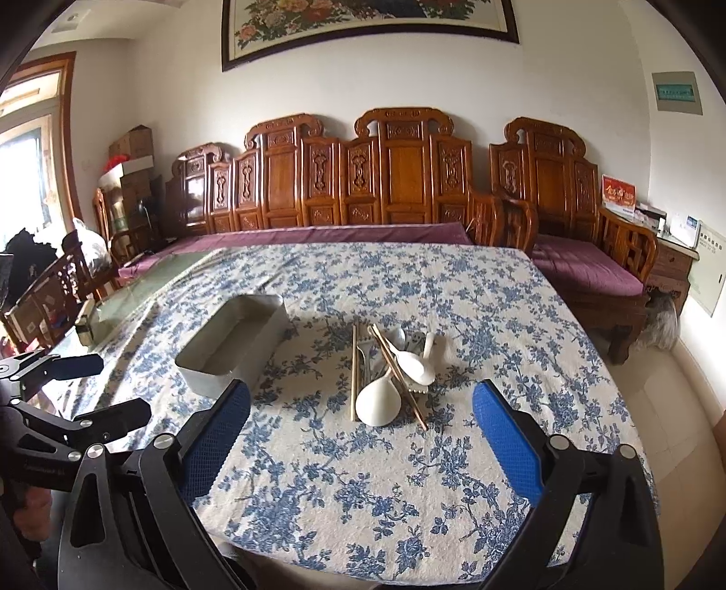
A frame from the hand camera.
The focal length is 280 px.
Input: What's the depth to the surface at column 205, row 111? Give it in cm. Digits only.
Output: 136.0
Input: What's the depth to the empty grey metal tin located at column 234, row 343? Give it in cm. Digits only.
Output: 46.3
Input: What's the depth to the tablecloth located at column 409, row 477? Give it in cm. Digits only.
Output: 25.1
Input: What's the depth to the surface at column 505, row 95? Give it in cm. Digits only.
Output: 104.5
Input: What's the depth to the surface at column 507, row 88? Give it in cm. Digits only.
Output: 101.5
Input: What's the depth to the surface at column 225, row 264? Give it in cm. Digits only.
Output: 81.1
